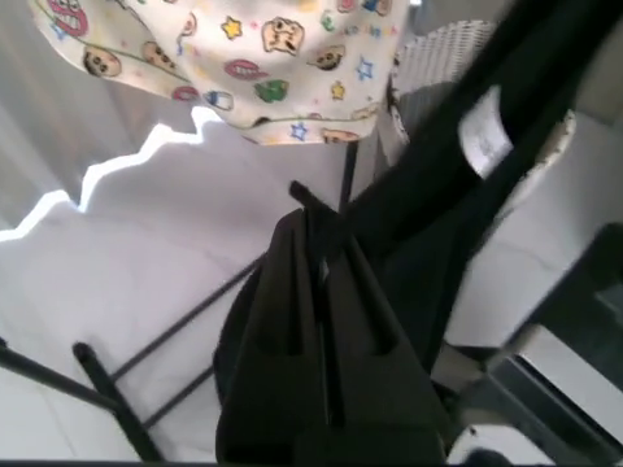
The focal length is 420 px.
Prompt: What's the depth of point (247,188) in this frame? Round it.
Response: The depth is 127 cm.

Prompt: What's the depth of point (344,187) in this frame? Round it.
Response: The depth is 104 cm.

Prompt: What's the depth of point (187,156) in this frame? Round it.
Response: The depth is 131 cm.

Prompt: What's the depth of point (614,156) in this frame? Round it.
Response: The depth is 142 cm.

